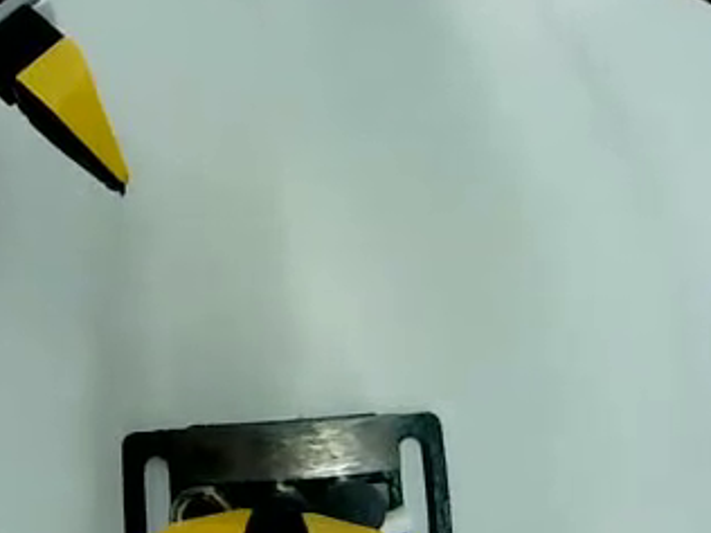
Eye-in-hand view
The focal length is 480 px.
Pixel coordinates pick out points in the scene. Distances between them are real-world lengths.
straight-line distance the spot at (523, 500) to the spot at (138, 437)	18 cm
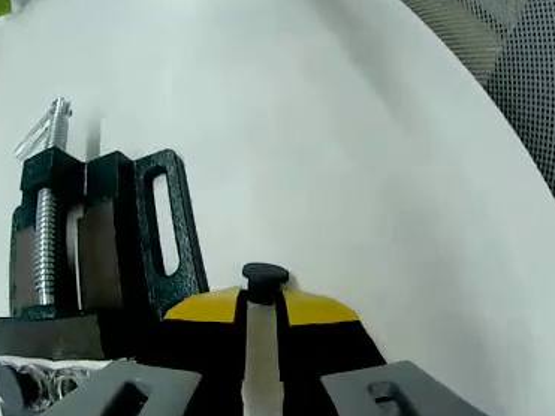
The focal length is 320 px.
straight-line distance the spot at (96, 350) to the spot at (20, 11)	65 cm
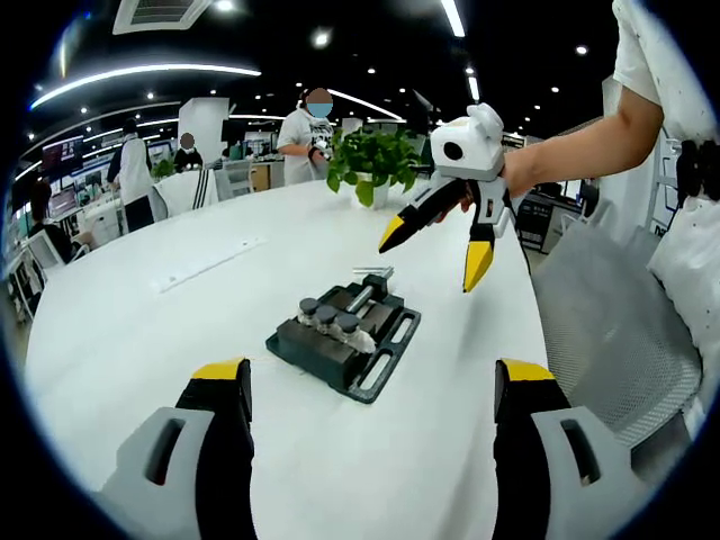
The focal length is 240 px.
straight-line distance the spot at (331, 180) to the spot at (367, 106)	612 cm
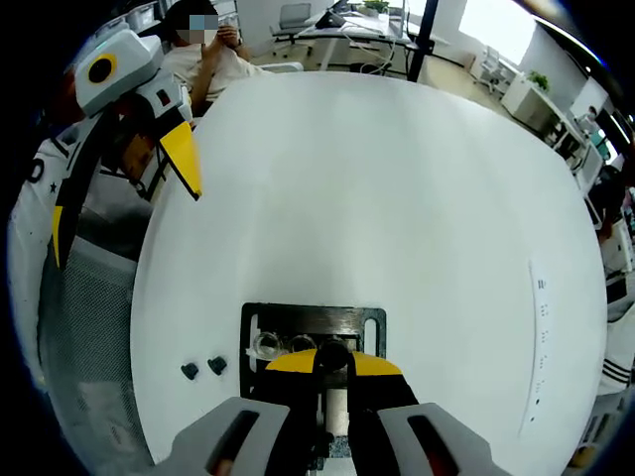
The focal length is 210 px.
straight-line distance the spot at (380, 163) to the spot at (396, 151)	4 cm
